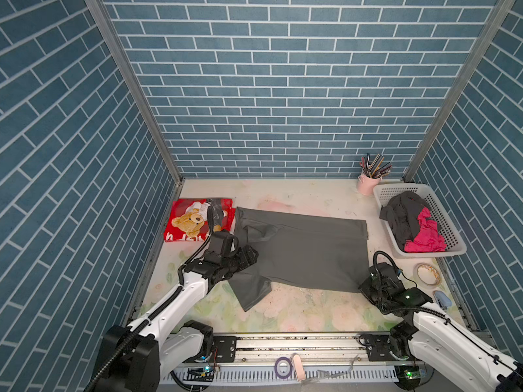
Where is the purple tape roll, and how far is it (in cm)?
(282, 358), 74.2 cm
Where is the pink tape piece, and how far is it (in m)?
(299, 370), 0.693 m
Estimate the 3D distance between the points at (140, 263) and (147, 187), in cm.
30.8
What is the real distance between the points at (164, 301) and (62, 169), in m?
0.443
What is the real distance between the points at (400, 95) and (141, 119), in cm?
102.8
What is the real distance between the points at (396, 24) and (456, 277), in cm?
93.2
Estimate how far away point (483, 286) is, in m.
0.808
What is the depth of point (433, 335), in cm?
54.9
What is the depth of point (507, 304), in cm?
72.4
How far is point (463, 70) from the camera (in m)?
0.857
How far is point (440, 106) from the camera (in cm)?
97.4
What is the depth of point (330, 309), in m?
0.837
